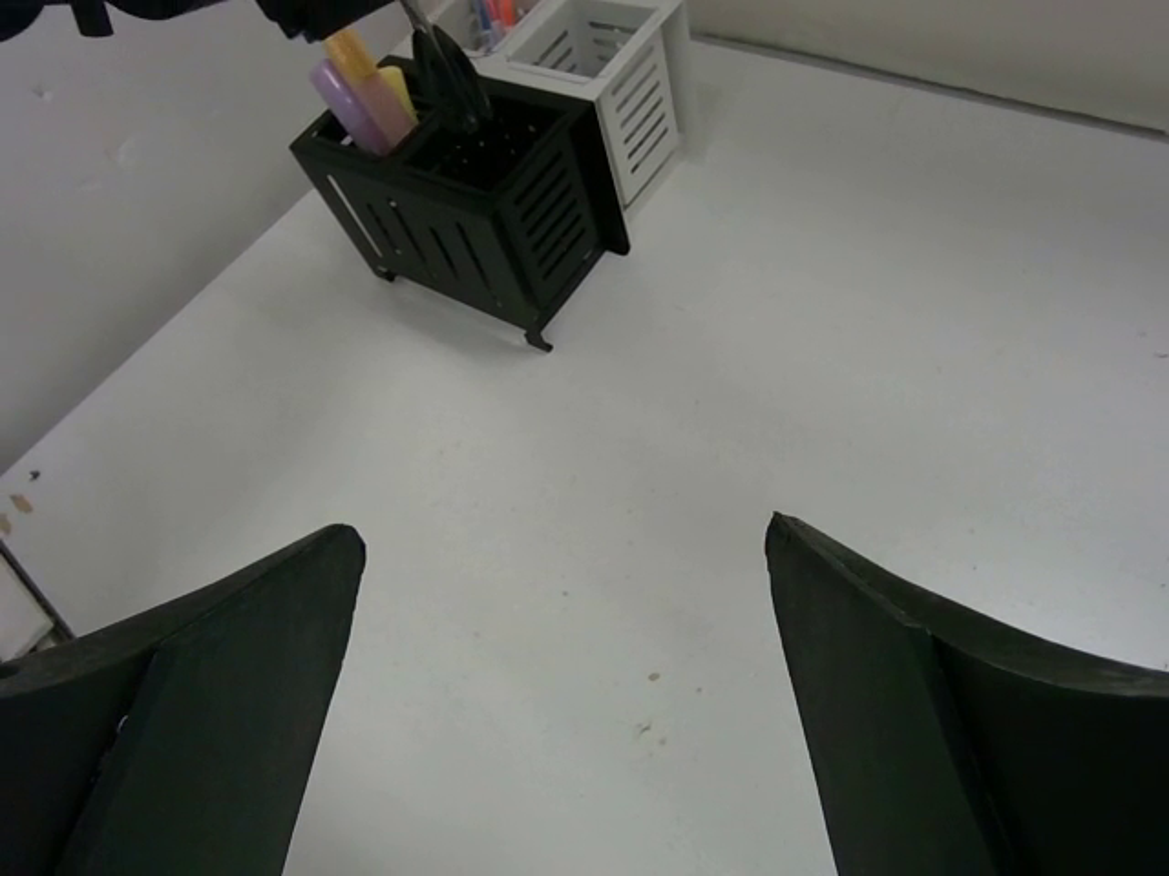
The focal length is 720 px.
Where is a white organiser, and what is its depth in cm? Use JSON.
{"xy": [554, 46], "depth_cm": 50.9}
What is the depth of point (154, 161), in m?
0.60
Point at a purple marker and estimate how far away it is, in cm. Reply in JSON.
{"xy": [331, 83], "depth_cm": 47.4}
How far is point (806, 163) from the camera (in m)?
0.55
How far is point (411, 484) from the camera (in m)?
0.48
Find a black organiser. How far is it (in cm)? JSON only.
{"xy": [497, 218], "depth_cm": 42.0}
